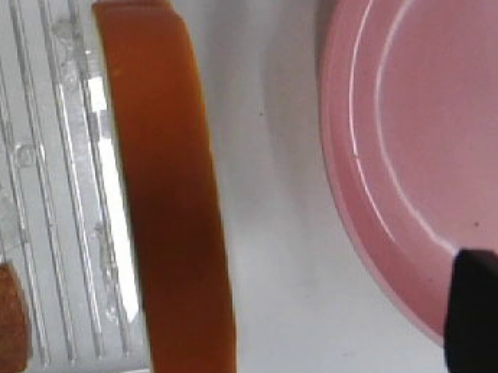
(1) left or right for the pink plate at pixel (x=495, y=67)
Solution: Relative to the gripper, the pink plate at pixel (x=495, y=67) is on the right.
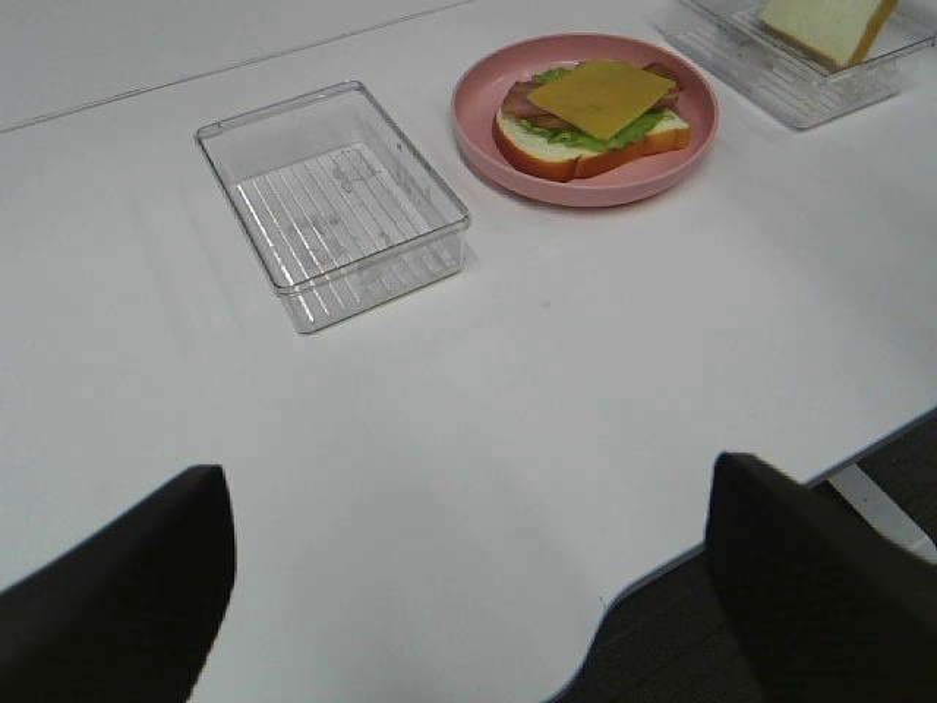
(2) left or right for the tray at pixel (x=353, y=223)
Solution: Relative to the gripper, the tray at pixel (x=353, y=223) is on the left.
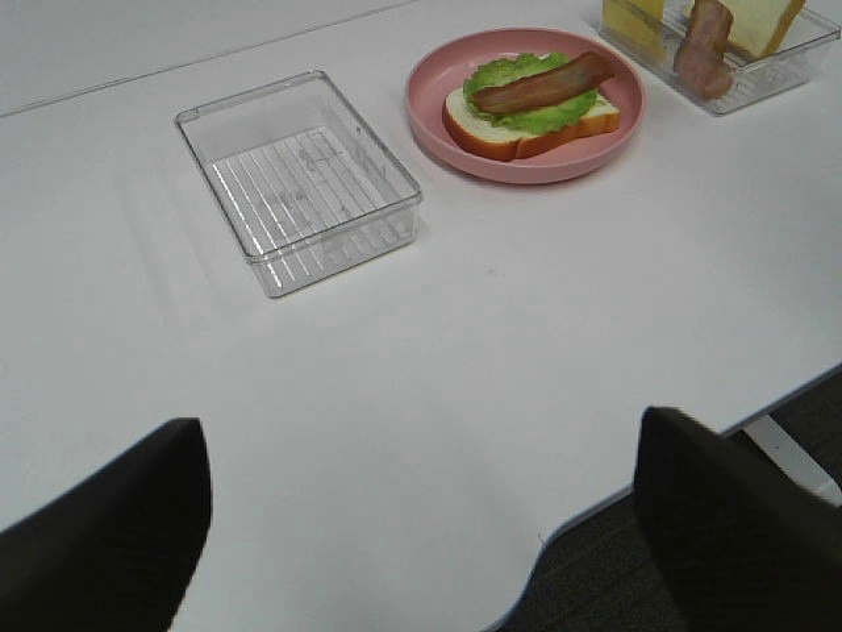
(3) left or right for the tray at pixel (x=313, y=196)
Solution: Relative to the gripper, the tray at pixel (x=313, y=196) is on the left.
